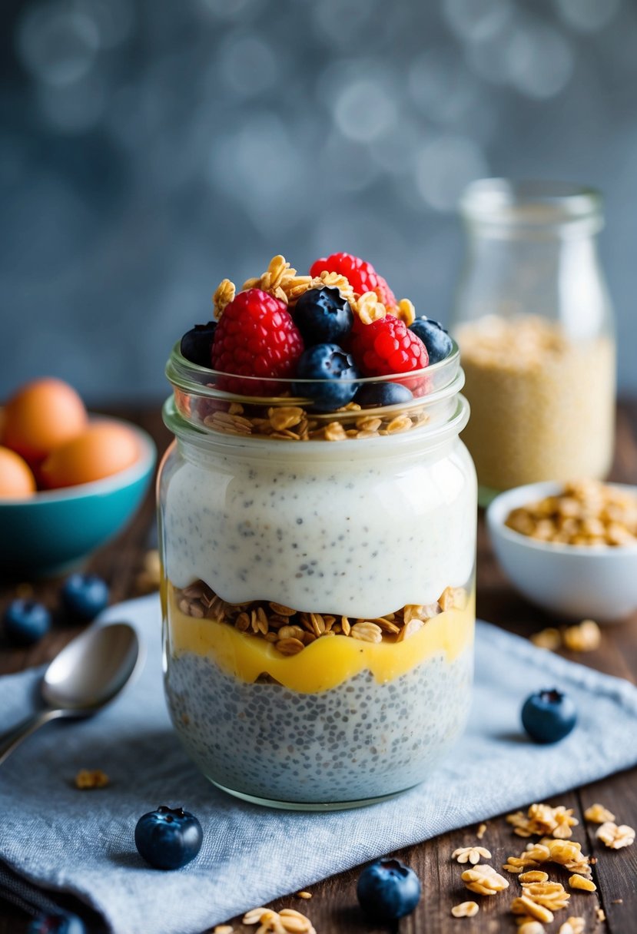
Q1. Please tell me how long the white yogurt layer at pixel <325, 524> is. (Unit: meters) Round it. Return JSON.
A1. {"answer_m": 0.07}

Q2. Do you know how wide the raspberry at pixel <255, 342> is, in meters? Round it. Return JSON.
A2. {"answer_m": 0.02}

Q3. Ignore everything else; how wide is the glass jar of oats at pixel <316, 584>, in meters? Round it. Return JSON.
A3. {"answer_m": 0.08}

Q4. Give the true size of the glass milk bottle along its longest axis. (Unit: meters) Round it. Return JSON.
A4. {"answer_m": 0.12}

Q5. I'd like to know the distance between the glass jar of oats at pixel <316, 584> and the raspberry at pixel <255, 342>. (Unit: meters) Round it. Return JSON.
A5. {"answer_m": 0.06}

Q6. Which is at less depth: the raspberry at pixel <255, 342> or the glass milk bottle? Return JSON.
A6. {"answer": "raspberry"}

